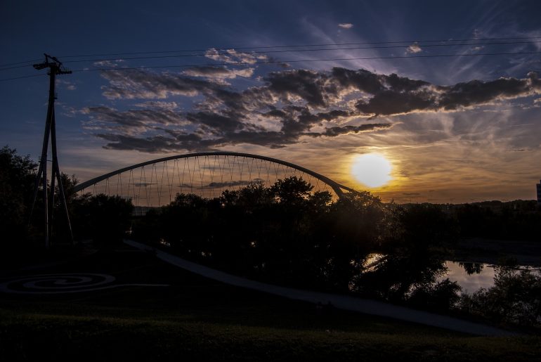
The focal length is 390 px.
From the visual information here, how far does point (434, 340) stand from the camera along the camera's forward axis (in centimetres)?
1377

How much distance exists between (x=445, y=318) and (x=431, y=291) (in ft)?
29.0

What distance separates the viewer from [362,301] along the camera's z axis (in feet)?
99.6

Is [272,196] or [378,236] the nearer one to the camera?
[378,236]

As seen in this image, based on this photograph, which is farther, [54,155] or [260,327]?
[54,155]

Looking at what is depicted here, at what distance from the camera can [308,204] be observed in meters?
45.5

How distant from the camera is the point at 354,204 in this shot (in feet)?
128

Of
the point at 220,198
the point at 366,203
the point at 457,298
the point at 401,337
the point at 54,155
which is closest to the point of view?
the point at 401,337

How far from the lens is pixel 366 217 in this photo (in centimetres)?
3816

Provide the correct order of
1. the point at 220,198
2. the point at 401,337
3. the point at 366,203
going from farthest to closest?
1. the point at 220,198
2. the point at 366,203
3. the point at 401,337

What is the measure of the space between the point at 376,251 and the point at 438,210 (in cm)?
770

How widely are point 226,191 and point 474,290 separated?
39.9 m

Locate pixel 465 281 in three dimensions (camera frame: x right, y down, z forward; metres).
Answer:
(28.73, 14.81, 57.16)

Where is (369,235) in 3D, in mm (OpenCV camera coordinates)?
(9616, 5270, 37781)

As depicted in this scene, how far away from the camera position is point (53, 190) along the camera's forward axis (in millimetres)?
59500

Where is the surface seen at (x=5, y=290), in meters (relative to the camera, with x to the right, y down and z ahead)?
(-21.63, 8.96, 31.72)

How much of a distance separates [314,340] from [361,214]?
2640cm

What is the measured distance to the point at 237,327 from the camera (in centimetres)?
1530

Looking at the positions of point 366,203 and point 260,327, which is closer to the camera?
point 260,327

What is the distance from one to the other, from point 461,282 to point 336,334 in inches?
1946

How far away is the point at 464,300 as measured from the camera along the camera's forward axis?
113 ft

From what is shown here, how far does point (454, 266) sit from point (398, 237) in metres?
43.0

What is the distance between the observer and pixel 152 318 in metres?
17.8
